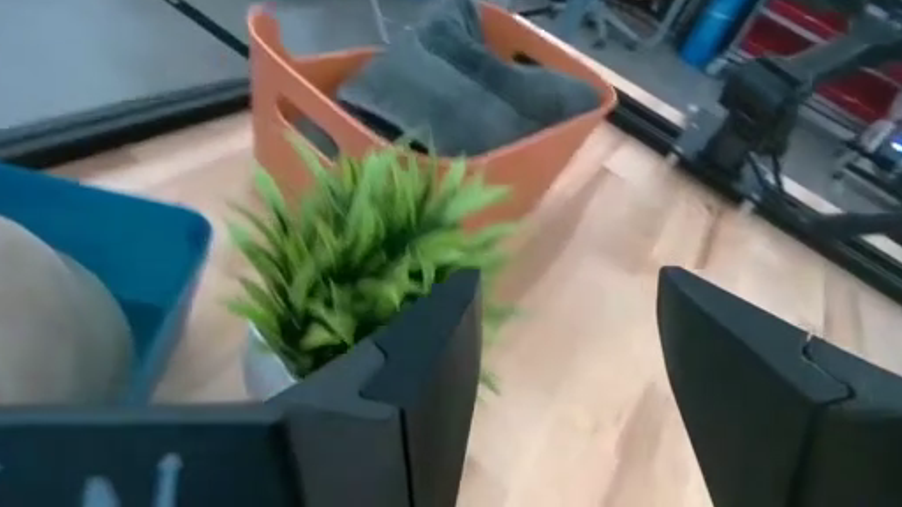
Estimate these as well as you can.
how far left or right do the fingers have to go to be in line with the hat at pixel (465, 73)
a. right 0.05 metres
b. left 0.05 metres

b

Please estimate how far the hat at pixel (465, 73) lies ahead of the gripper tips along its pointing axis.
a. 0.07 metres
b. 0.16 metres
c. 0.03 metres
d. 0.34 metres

d

